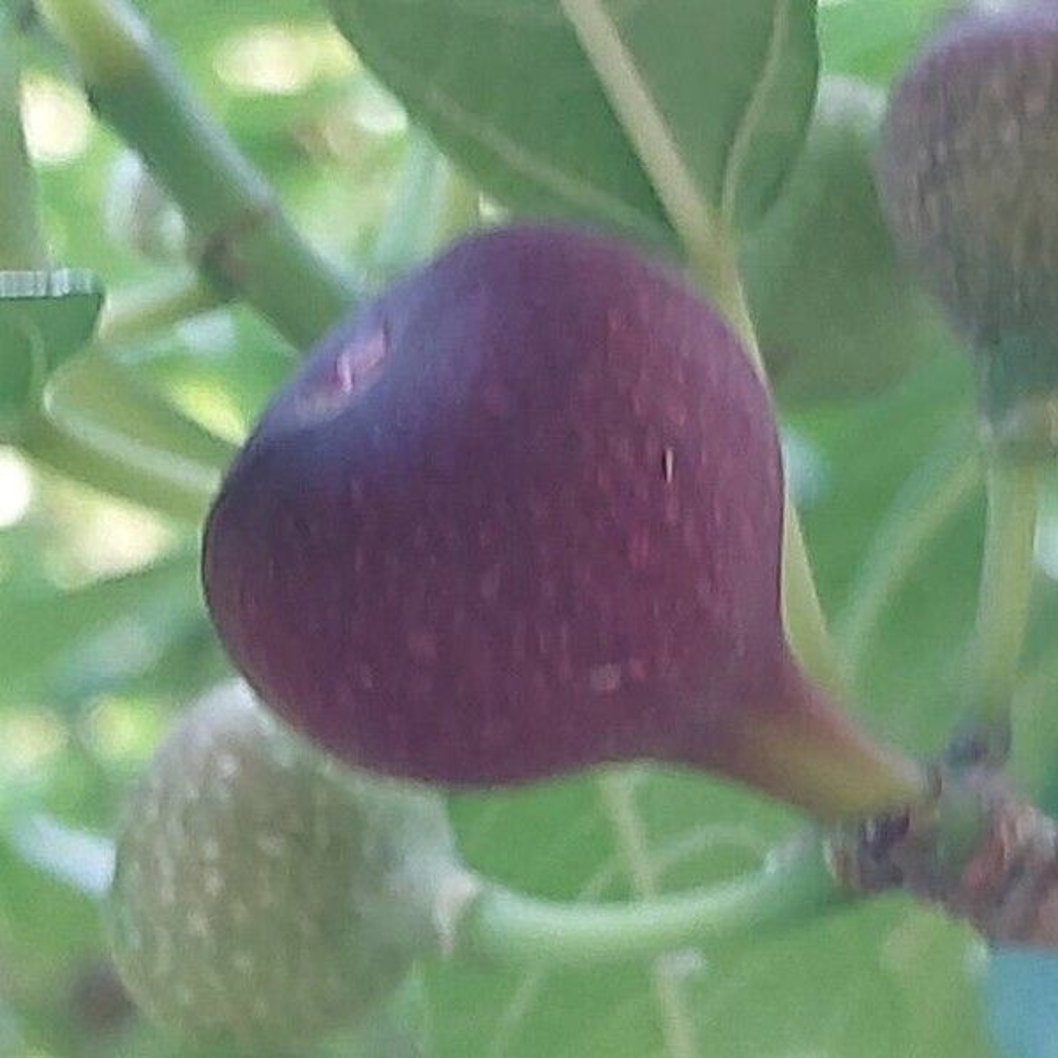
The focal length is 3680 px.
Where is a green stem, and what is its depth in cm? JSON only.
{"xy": [794, 545], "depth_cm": 27.6}
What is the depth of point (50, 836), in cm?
39.0
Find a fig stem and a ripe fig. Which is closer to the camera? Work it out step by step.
Fig stem: at (649, 919), depth ≈ 28.7 cm
Ripe fig: at (526, 538), depth ≈ 24.1 cm
Compare the depths: 24.1 < 28.7
Closer: ripe fig
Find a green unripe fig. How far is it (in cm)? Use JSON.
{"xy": [272, 882], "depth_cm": 30.8}
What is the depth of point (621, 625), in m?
0.24
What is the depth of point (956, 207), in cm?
27.4
